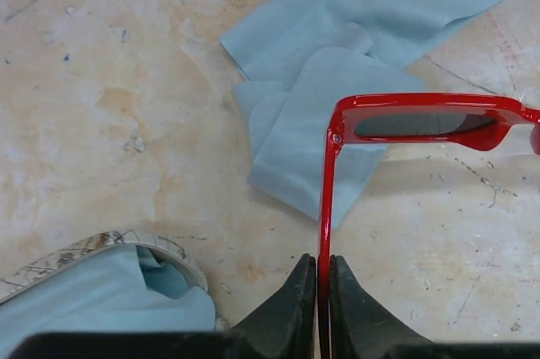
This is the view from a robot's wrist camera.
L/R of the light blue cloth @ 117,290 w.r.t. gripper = Left
